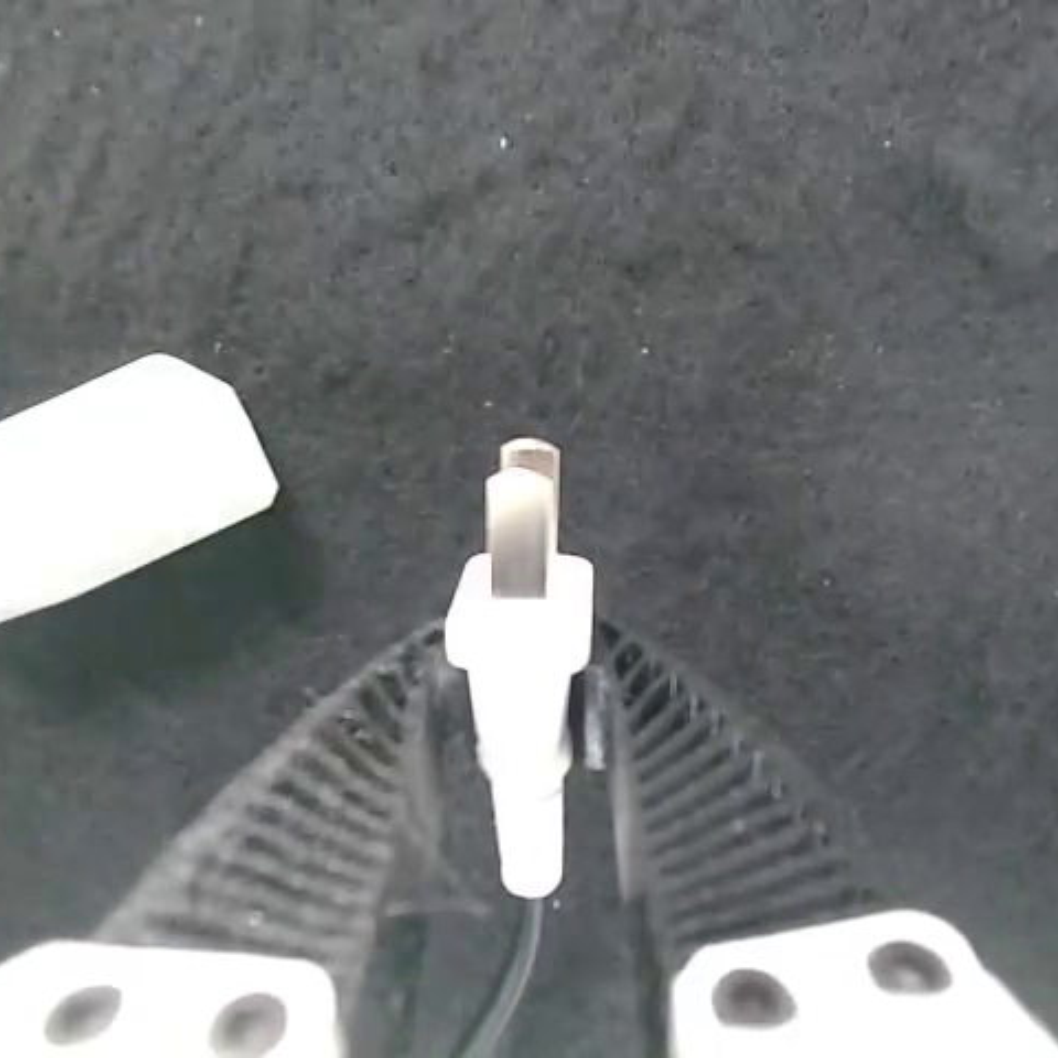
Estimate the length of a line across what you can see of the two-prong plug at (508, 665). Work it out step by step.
True size: about 1.5 cm
Endpoints: (448, 657), (575, 674)
Size in pixels = sqrt((575 - 448)^2 + (674 - 657)^2) = 128 px
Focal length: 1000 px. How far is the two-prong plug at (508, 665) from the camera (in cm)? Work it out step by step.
Depth = focal length * true size / size in pixels = 1000 * 1.5 / 128 = 11.7 cm
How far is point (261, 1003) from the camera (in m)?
0.072
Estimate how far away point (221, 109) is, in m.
0.151
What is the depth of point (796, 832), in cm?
9.1
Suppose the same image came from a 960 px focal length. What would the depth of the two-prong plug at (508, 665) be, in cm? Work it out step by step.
Depth = focal length * true size / size in pixels = 960 * 1.5 / 128 = 11.2 cm
